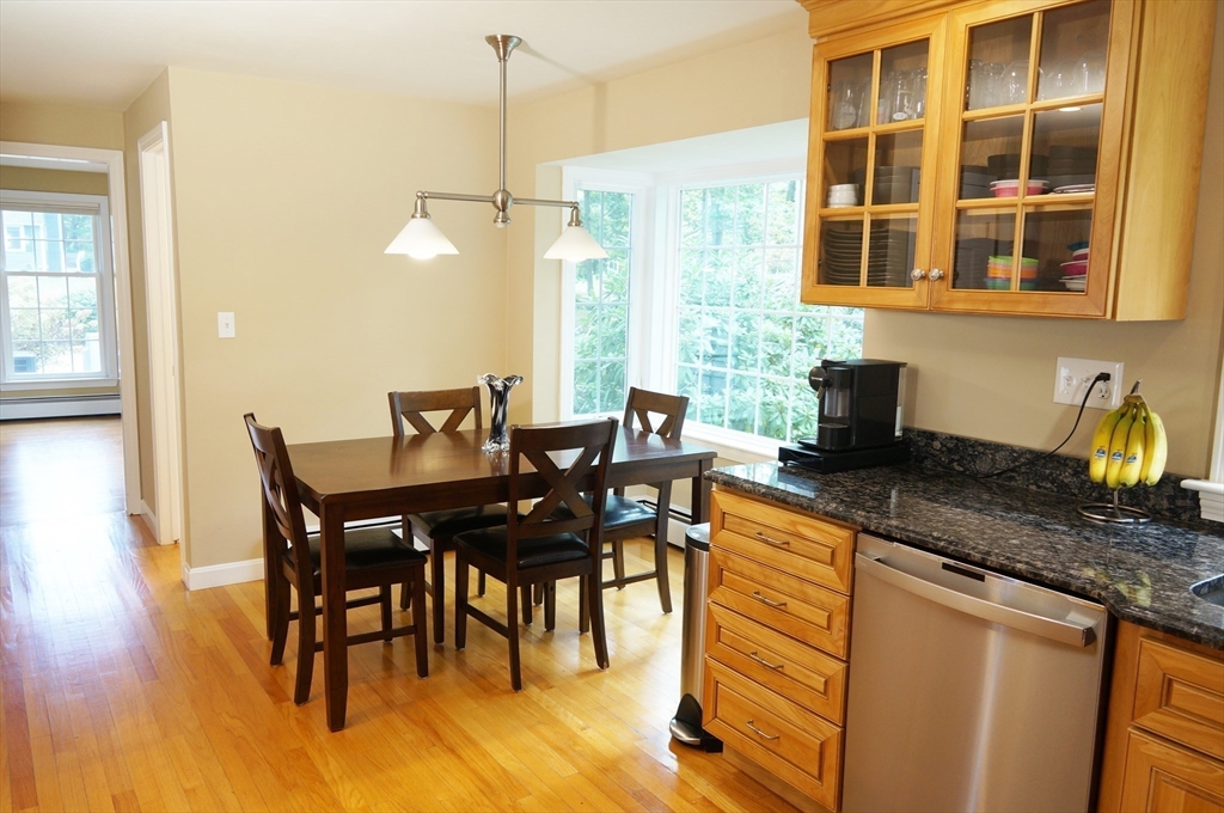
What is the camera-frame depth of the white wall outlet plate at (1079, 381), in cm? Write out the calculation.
Opposite edges: (1054, 380), (1121, 386)
True size parallel to the image plane: about 16.6 cm
Apparent size = sqrt((1121 - 1054)^2 + (386 - 380)^2) = 67 px
Focal length: about 920 px
Depth = focal length * true size / apparent size = 920 * 16.6 / 67 = 227.9 cm
